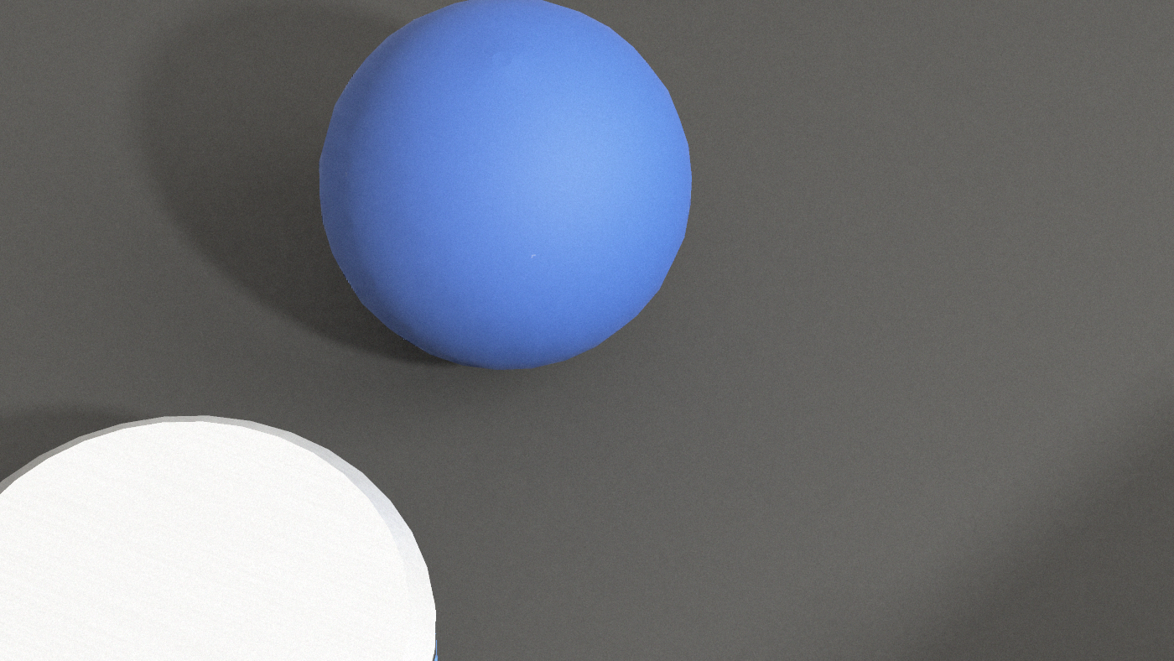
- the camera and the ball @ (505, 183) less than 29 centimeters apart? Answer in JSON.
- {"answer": false}
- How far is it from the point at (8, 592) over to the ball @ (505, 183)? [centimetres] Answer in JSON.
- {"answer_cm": 11}
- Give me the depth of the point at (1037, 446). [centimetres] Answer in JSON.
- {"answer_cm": 56}
